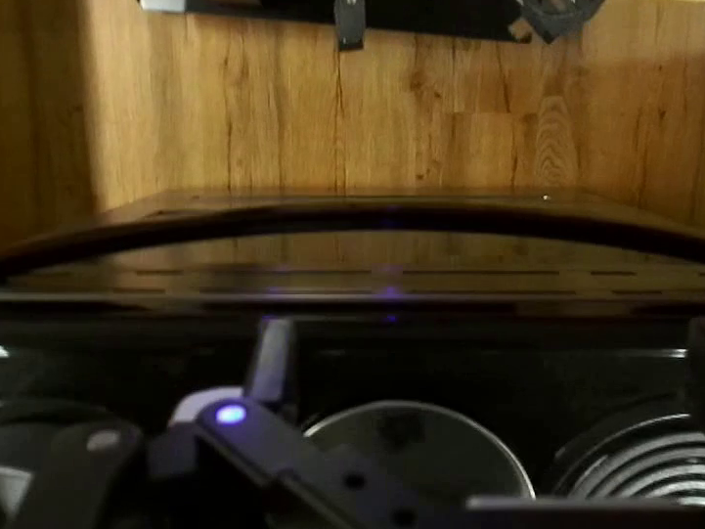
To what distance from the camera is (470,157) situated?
4.457ft

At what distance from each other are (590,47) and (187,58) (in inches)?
29.01

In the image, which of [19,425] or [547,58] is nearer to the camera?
[19,425]

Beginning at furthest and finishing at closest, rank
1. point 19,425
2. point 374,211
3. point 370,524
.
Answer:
point 374,211
point 19,425
point 370,524

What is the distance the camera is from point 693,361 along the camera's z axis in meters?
0.157

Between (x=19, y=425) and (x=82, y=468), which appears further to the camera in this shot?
(x=19, y=425)

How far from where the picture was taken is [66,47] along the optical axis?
1.316 m

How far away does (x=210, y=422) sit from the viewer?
0.376 feet

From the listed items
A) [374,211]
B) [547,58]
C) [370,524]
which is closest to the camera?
[370,524]

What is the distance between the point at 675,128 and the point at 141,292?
116.7cm

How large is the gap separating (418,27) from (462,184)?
0.297m

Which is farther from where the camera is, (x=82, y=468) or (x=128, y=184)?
(x=128, y=184)

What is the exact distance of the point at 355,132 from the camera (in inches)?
53.05

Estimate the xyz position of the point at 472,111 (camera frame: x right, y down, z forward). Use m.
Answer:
(0.224, -0.284, 1.341)

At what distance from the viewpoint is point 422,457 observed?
0.494 meters

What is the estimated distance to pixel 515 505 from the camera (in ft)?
0.318

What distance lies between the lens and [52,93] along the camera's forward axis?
1.333 metres

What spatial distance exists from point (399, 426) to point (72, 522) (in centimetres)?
40.9

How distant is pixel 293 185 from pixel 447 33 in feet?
1.281

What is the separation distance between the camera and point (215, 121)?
4.402ft

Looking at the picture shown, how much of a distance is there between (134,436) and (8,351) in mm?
419

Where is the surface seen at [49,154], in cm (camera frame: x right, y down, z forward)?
(-56.7, -20.7, 135.5)

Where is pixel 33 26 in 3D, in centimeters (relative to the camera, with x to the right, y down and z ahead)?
(-57.4, -42.8, 131.1)
